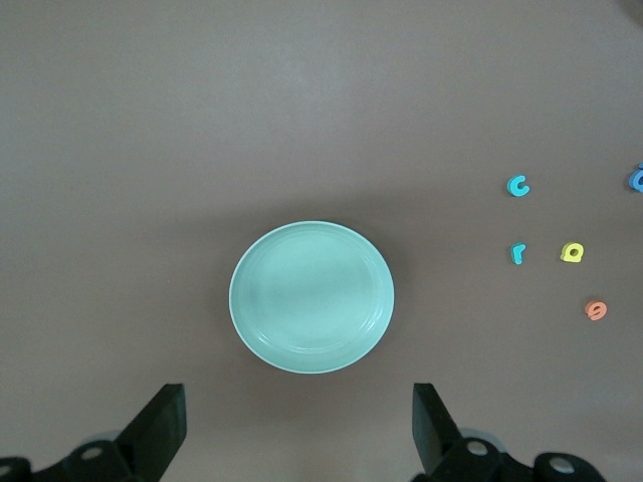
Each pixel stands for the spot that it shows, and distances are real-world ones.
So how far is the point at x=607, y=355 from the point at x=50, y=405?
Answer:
75.7 centimeters
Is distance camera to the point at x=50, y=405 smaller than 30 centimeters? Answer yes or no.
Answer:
no
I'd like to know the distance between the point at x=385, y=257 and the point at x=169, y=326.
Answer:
28.4 centimeters
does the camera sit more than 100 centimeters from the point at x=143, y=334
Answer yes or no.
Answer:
no
